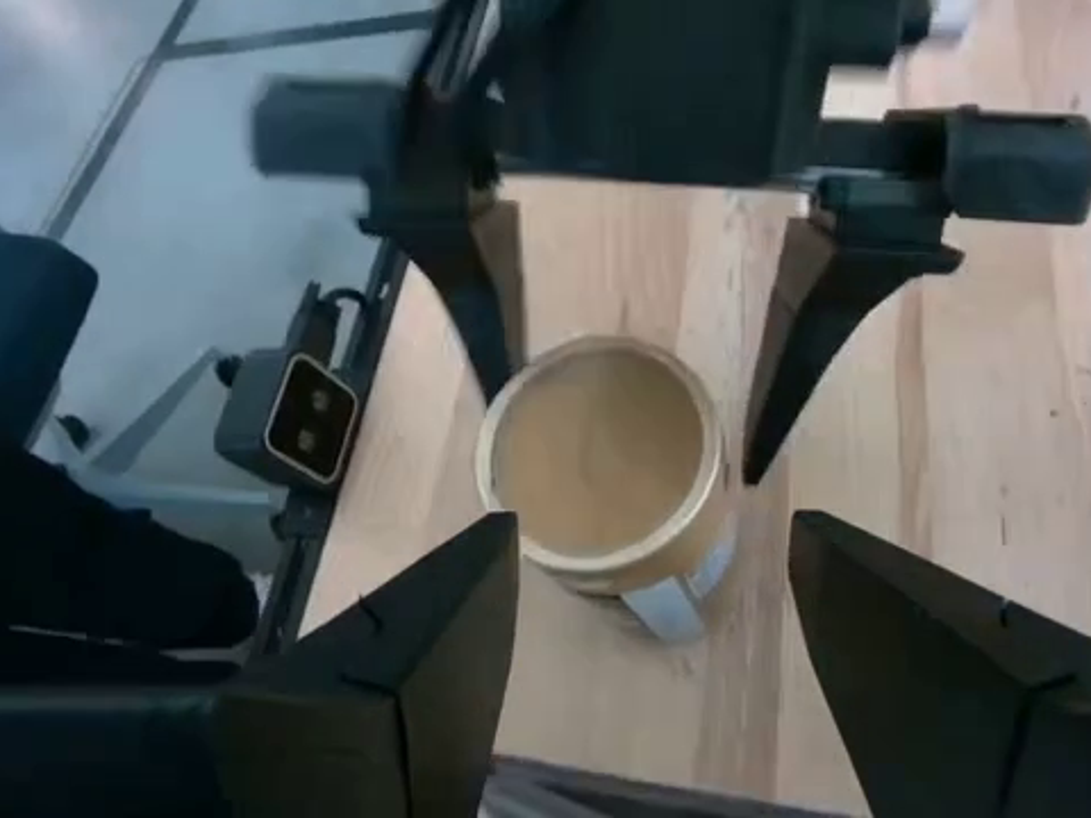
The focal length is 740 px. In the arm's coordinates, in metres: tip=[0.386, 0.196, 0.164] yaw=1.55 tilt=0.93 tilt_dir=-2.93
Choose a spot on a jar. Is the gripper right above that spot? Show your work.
Jar: at (612, 478)
Spot straight below the gripper: (758, 707)
Error right in the image ≈ -0.019 m
Error up in the image ≈ 0.037 m
Image right, in the arm's axes = (cos(yaw), sin(yaw)) = (cos(1.55), sin(1.55)) = (0.021, 1.000)
Image up, in the arm's axes = (-sin(yaw), cos(yaw)) = (-1.000, 0.021)
Move = error right × image right + error up × image up = -0.019 × (0.021, 1.000) + 0.037 × (-1.000, 0.021) = (-0.037, -0.018) m
New position = tip + move = (0.386, 0.196) + (-0.037, -0.018) = (0.349, 0.178) m
Distance to move = √((-0.037)² + (-0.018)²) = 0.041 m
Lined up (within 0.02 m)? 0.041 ≥ 0.02, so no
